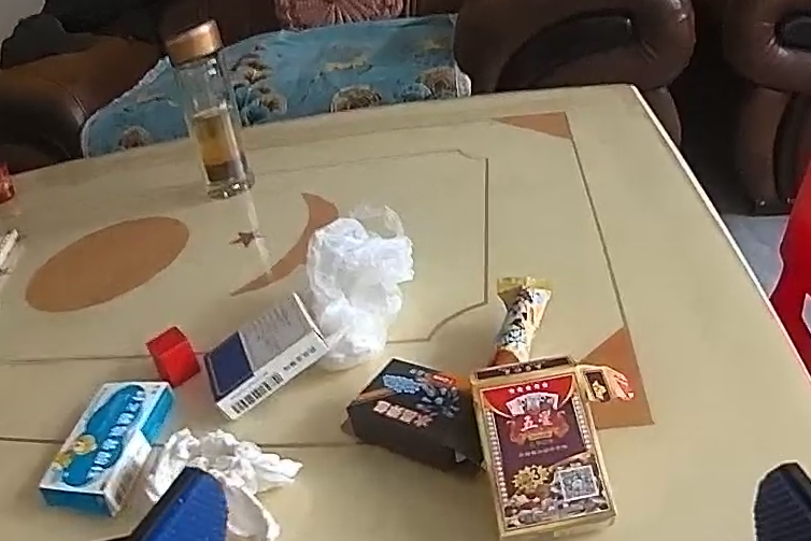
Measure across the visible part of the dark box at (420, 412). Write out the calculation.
Physical span ≈ 5.5 cm
Endpoints: (406, 455), (436, 370)
Span in pixels = √((436 - 406)² + (455 - 370)²) = 90 px
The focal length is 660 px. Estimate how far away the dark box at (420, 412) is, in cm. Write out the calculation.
Depth = focal length · physical span / span in pixels = 660 · 5.5 / 90 = 40.3 cm
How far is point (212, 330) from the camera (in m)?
0.513
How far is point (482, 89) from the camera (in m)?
1.329
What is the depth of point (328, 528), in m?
0.342
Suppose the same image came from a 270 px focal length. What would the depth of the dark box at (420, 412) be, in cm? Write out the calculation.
Depth = focal length · physical span / span in pixels = 270 · 5.5 / 90 = 16.5 cm
